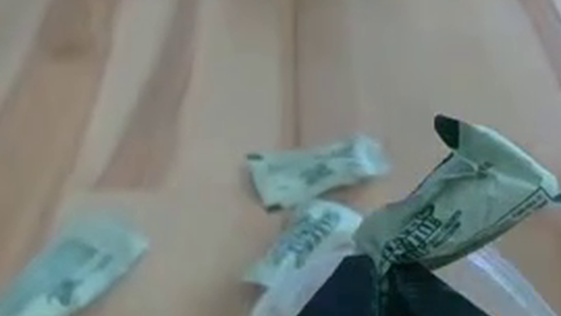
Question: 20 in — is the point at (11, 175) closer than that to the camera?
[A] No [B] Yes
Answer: [B]

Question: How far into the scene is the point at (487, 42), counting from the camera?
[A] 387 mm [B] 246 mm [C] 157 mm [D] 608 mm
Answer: [A]

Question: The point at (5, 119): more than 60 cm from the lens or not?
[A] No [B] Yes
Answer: [A]

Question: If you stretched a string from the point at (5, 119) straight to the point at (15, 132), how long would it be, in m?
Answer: 0.011 m.

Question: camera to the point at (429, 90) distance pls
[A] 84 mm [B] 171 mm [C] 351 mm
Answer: [C]

